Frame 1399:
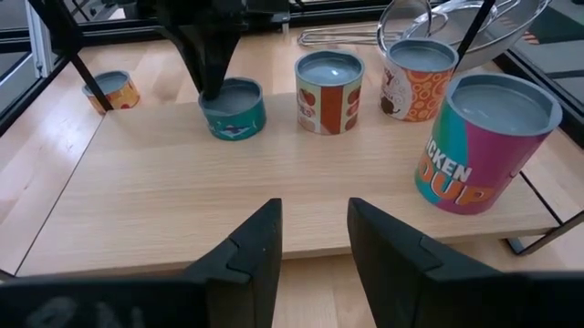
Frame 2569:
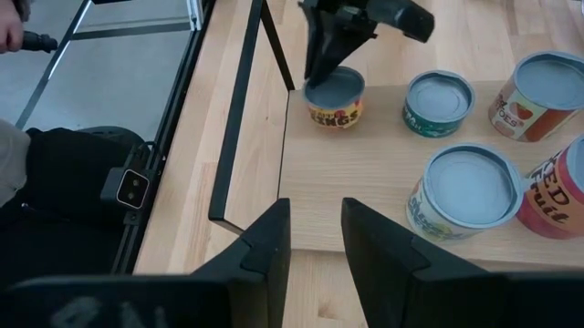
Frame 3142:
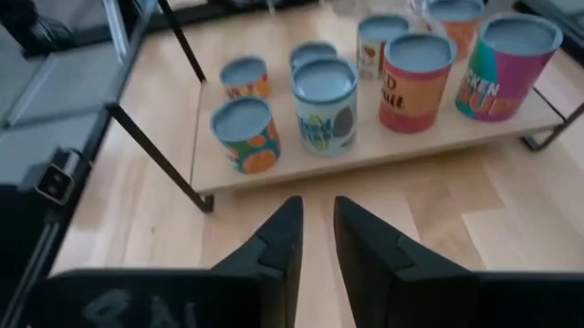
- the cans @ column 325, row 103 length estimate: 4 inches.
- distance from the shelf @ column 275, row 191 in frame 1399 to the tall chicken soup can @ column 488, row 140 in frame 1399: 6 inches.
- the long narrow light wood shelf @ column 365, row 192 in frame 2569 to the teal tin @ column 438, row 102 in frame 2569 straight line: 5 inches.
